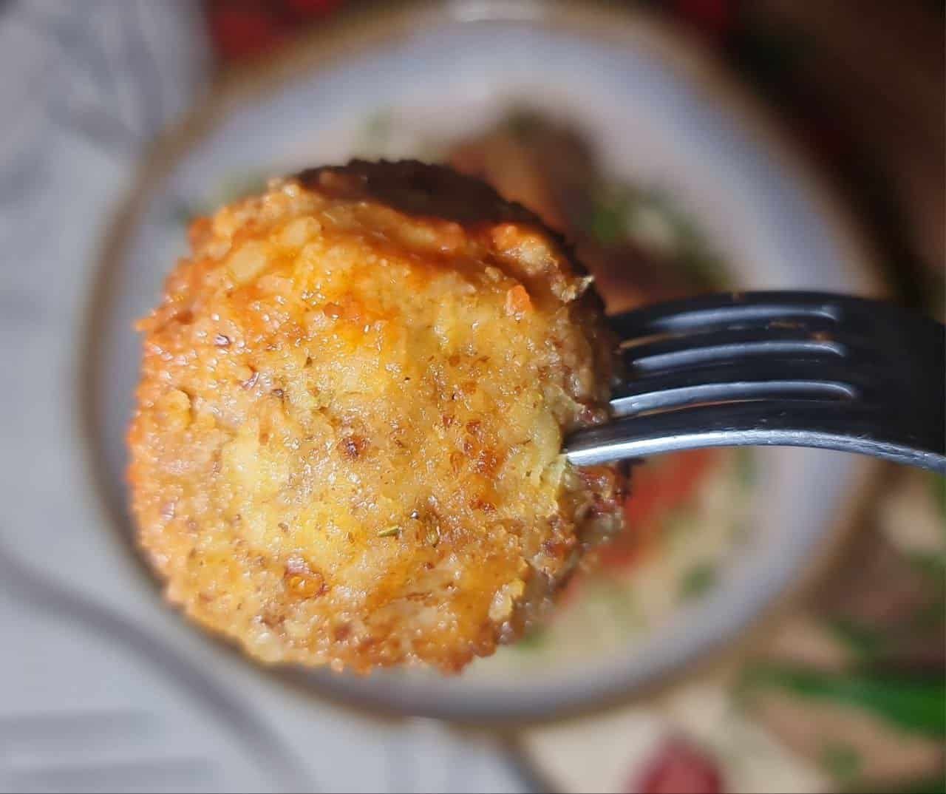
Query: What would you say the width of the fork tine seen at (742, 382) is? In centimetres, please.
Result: ~0.5 centimetres.
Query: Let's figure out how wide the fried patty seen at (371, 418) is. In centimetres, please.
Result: ~5.6 centimetres.
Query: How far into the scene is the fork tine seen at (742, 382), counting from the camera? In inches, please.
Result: ~6.4 inches.
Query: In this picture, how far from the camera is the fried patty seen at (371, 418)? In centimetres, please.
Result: ~14.4 centimetres.
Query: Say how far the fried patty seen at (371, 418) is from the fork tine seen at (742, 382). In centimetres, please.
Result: ~4.8 centimetres.
